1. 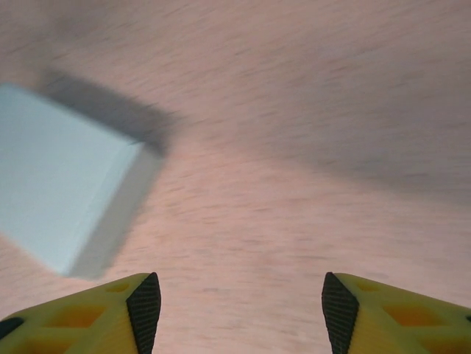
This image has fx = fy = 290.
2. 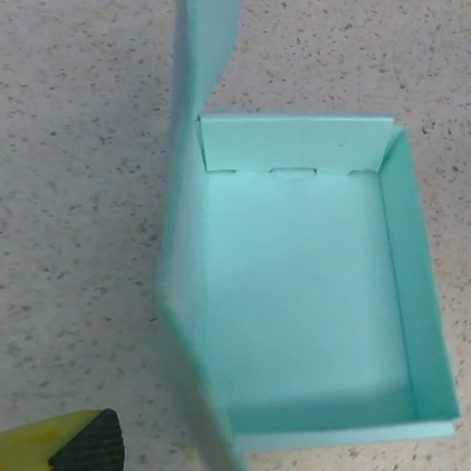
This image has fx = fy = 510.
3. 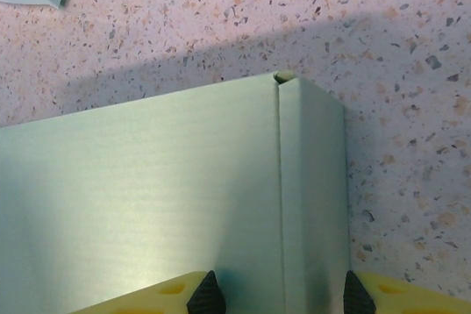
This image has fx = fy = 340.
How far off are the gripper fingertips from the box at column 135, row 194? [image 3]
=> Estimated at 54 millimeters.
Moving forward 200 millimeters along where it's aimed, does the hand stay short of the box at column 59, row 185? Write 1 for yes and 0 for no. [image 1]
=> 0
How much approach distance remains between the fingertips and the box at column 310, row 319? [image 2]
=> Approximately 141 millimeters.
